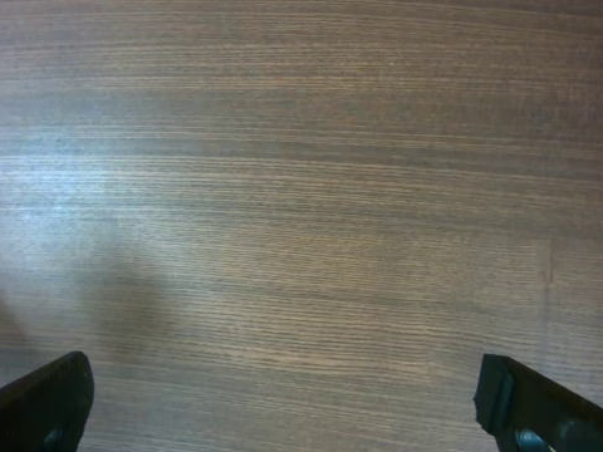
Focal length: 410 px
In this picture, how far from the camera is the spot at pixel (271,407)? 28.3 centimeters.
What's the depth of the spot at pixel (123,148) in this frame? I'd estimate 31.6 centimeters.
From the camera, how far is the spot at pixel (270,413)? Roughly 28.3 centimeters from the viewpoint.
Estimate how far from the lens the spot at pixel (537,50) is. The spot at pixel (537,50) sits about 30.1 centimeters away.
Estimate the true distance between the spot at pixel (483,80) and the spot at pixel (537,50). Roughly 4.5 centimeters.
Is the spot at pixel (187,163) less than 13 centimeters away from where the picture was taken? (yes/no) No.
